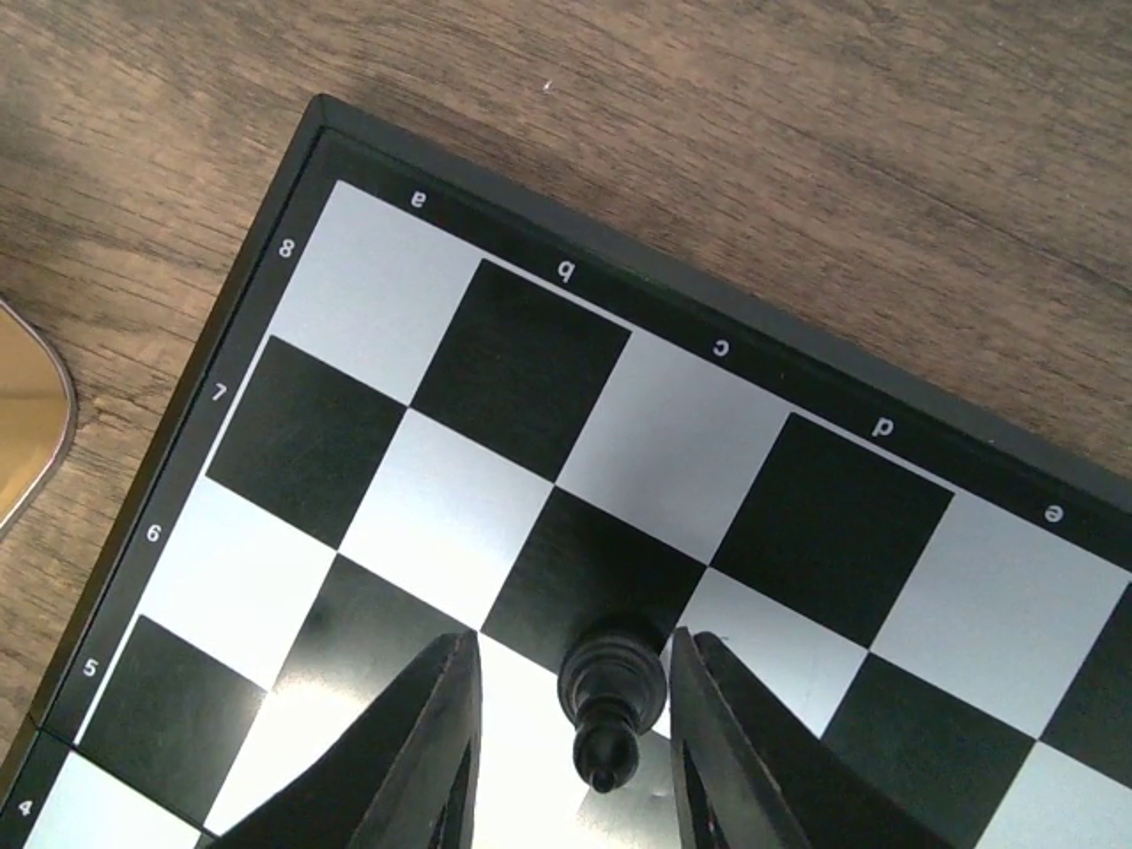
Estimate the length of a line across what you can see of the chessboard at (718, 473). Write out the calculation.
True size ≈ 18.0 cm
Edges: (140, 473), (1104, 473)
Size in pixels = 1104 − 140 = 964 px
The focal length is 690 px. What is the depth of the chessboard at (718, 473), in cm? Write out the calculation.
Distance from the camera = focal length × true size / size in pixels = 690 × 18.0 / 964 = 12.9 cm
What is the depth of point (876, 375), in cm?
12.1
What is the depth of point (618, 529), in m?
0.13
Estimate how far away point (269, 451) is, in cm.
13.5
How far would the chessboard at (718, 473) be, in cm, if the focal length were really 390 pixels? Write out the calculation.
Distance from the camera = focal length × true size / size in pixels = 390 × 18.0 / 964 = 7.3 cm
